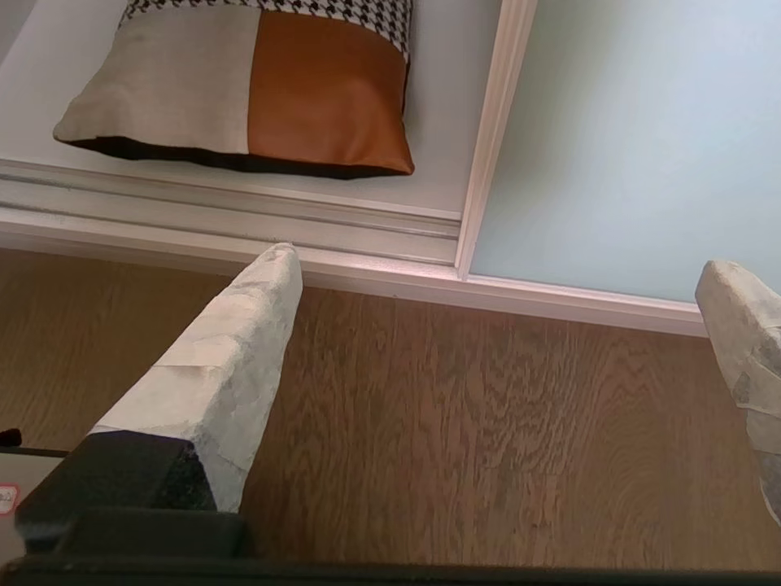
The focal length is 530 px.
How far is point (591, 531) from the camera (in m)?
0.66
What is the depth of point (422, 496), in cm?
65.9
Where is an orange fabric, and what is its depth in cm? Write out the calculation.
Pixel: (329, 70)
Opposite edges: (251, 82), (403, 99)
Span in the image = √((403 - 251)² + (99 - 82)²) = 153 px
Physical span ≈ 18.3 cm
Depth = focal length · physical span / span in the image = 530 · 18.3 / 153 = 63.4 cm
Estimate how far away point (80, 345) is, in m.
0.69
